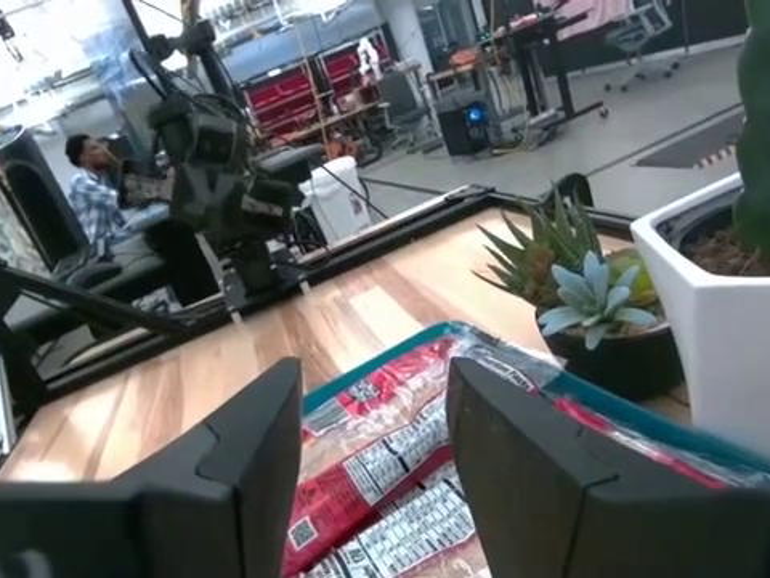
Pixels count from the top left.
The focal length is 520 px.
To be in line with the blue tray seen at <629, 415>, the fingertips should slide 14.0 centimeters right.
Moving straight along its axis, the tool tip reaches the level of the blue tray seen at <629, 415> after 12.0 centimeters.
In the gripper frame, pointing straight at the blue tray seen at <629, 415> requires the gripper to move down.
